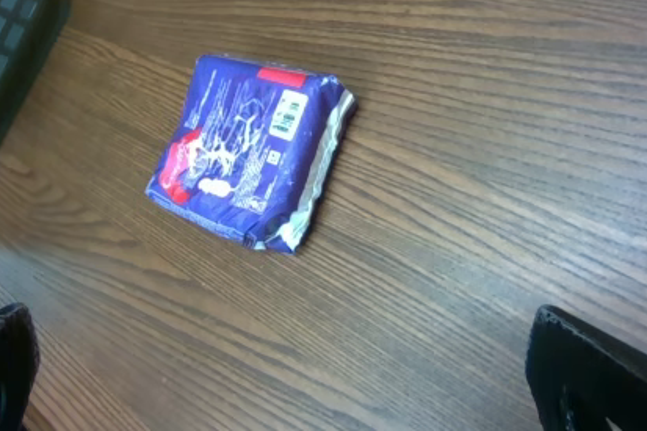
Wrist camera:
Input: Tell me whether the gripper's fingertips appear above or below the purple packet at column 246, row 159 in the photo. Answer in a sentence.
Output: In the photo, the gripper's fingertips are below the purple packet at column 246, row 159.
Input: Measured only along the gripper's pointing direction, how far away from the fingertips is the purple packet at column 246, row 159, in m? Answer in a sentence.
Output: The fingertips would draw even with the purple packet at column 246, row 159 after a forward move of 0.249 m.
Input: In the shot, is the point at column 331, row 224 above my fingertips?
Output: Yes.
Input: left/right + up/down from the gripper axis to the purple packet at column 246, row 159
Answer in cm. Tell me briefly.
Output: Move 2.4 cm left and 8.5 cm down.
